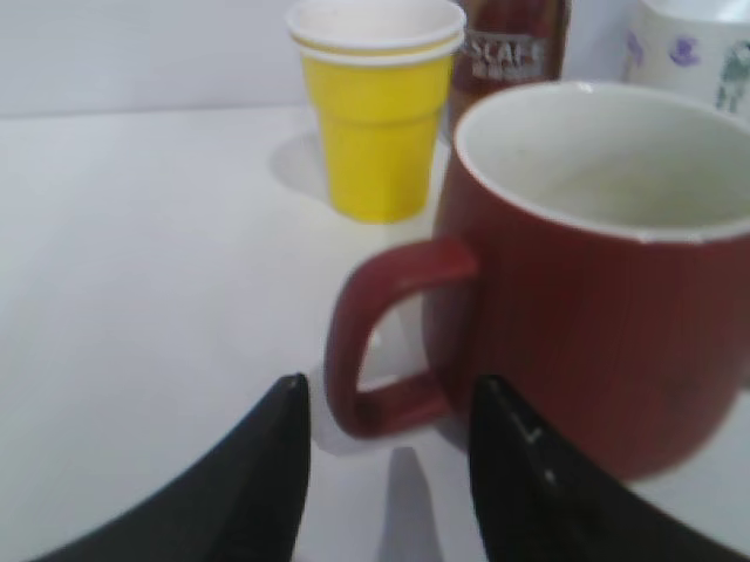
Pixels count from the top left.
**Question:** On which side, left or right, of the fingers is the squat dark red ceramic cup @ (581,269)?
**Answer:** The lateral correction needed for the squat dark red ceramic cup @ (581,269) is to the right.

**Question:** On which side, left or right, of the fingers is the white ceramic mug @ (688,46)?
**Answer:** The lateral correction needed for the white ceramic mug @ (688,46) is to the right.

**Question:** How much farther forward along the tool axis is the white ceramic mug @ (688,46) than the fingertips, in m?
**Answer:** The white ceramic mug @ (688,46) lies ahead of the gripper tips, along the gripper axis, by 0.110 meters.

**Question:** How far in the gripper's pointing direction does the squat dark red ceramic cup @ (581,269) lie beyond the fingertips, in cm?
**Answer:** Depth-wise, along the approach, the squat dark red ceramic cup @ (581,269) lies in front of the fingers by 0.8 centimeters.

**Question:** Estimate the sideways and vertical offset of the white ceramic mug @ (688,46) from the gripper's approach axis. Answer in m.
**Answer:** The sideways and vertical offset from the gripper's axis to the white ceramic mug @ (688,46) is 0.102 meters to the right and 0.073 meters up.

